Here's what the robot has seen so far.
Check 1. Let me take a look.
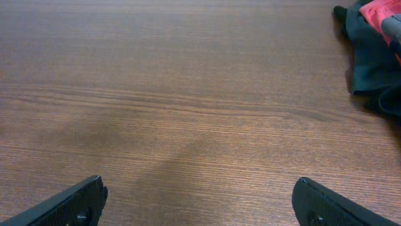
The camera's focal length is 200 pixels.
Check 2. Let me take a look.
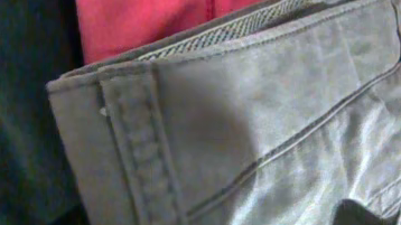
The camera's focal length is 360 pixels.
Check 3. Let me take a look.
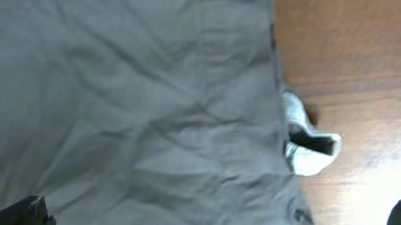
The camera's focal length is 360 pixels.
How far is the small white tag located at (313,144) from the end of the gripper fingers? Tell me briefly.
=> Something like 9.2 inches.
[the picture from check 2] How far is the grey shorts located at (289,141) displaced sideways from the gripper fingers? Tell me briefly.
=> Close to 0.9 inches to the right.
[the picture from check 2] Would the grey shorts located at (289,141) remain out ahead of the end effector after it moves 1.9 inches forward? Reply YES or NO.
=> NO
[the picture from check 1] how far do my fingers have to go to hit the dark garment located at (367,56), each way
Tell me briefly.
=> It's 10.2 inches to the right, 0.8 inches up and 9.8 inches forward.
